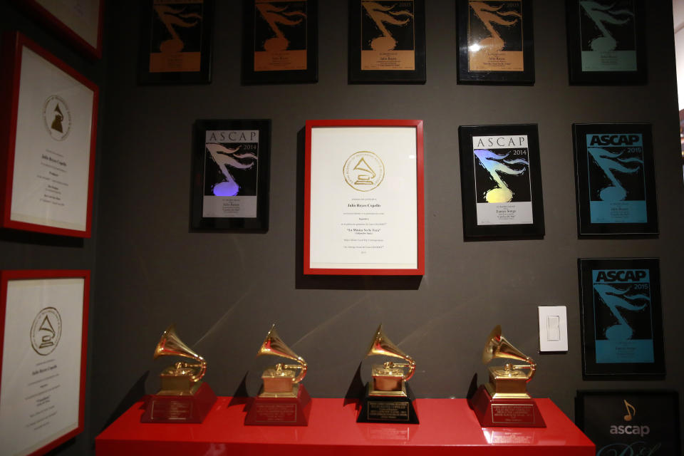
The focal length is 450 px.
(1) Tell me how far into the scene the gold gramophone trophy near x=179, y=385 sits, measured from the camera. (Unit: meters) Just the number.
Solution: 1.12
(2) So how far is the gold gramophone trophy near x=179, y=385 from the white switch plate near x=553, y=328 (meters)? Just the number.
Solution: 0.99
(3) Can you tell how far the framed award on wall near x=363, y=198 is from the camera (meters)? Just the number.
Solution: 1.25
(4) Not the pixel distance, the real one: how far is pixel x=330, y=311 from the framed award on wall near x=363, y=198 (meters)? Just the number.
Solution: 0.33
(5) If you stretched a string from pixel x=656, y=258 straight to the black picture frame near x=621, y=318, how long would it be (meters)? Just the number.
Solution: 0.19
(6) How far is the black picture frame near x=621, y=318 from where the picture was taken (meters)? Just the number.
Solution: 1.22
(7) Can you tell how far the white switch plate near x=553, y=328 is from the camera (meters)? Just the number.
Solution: 1.22
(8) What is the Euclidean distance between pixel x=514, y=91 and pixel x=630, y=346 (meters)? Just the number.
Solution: 0.76
